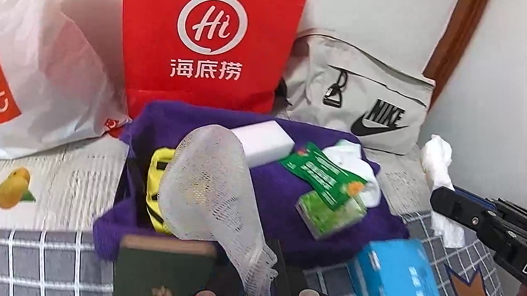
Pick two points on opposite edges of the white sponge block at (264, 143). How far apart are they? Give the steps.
Physical size ~ 5.7 cm
Edge pixels: (258, 123), (270, 162)
Size in the image = sqrt((270 - 258)**2 + (162 - 123)**2) = 41 px
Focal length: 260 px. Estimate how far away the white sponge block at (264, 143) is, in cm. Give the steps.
Depth = focal length * physical size / size in the image = 260 * 5.7 / 41 = 36.1 cm
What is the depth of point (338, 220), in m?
0.285
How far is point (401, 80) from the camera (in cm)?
39.8
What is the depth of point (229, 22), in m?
0.269
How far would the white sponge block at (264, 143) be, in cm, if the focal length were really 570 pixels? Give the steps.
Depth = focal length * physical size / size in the image = 570 * 5.7 / 41 = 79.2 cm
